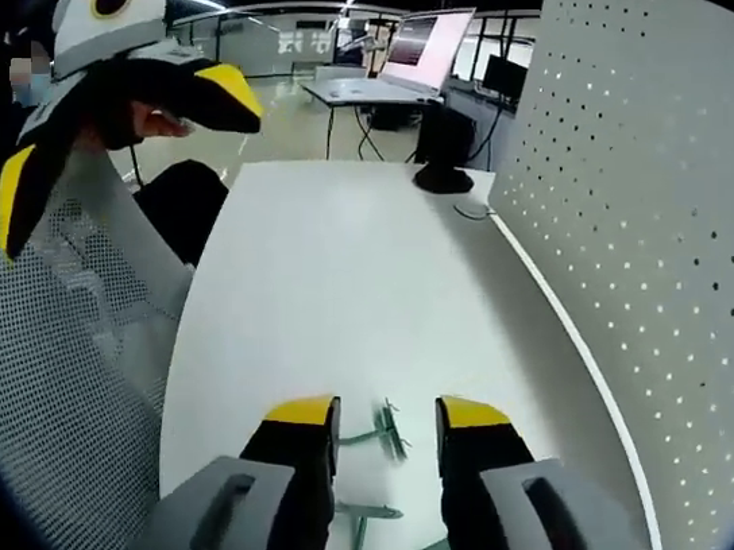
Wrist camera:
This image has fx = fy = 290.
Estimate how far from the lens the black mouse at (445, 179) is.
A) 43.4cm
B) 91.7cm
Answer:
A) 43.4cm
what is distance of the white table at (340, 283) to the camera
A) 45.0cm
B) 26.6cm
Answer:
B) 26.6cm
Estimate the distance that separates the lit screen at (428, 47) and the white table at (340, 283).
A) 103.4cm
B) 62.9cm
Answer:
B) 62.9cm
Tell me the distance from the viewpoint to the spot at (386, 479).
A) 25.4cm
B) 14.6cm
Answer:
B) 14.6cm
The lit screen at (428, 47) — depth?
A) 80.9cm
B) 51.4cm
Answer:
B) 51.4cm
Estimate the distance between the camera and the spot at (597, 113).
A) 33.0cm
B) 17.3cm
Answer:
B) 17.3cm
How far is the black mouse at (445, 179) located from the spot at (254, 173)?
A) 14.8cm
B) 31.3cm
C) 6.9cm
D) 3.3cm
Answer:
B) 31.3cm
